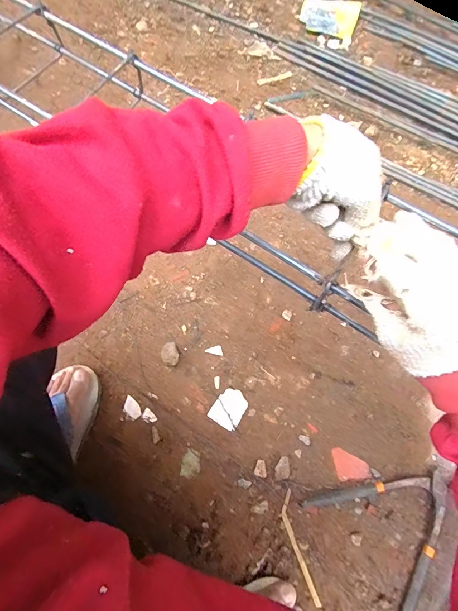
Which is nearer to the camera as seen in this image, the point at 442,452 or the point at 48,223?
the point at 48,223

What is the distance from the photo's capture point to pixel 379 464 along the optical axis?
1.738 ft

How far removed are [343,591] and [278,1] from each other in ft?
4.009

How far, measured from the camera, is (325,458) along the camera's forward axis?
0.532 metres

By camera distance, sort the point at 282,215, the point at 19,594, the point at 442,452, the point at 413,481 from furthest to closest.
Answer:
the point at 282,215 → the point at 413,481 → the point at 442,452 → the point at 19,594

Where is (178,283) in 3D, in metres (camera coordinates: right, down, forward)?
(-0.093, -0.041, 0.626)

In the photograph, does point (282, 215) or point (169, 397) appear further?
point (282, 215)

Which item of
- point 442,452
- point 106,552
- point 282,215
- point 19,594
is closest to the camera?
point 19,594

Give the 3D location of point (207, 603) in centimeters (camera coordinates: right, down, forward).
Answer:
(-1.3, 17.4, 20.3)

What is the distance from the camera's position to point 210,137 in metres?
0.210

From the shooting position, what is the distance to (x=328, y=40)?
0.818 metres

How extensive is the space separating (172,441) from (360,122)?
0.734 metres

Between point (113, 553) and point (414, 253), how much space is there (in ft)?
0.918

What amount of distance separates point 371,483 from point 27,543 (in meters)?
0.490

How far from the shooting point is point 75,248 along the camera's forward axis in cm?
18.8

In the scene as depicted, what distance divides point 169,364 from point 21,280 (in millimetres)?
434

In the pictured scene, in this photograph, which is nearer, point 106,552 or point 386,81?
point 106,552

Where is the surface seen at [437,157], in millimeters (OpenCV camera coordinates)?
(431, -308, 712)

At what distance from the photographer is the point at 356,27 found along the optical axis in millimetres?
820

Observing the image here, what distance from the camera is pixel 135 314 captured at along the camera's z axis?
60.6 cm

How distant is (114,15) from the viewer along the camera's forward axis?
2.716 feet

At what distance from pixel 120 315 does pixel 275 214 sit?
349 millimetres

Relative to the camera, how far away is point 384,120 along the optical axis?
730 millimetres
